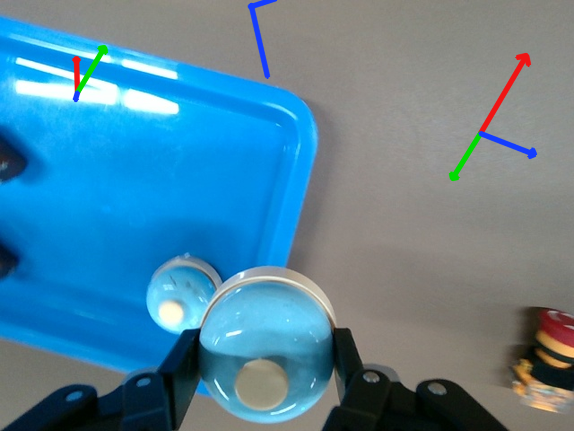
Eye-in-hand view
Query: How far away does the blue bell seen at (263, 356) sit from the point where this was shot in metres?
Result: Approximately 0.126 meters.
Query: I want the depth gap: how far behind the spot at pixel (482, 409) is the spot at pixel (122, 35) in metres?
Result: Approximately 0.182 meters.
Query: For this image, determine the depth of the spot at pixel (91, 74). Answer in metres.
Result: Approximately 0.280 meters.
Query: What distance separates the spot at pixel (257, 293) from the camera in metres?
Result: Approximately 0.138 meters.
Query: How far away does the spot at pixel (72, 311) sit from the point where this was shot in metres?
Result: Approximately 0.329 meters.
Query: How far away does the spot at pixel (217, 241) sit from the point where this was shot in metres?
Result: Approximately 0.303 meters.
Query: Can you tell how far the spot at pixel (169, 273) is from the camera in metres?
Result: Approximately 0.288 meters.
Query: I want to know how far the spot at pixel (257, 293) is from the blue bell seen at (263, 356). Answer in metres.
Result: Approximately 0.024 meters.
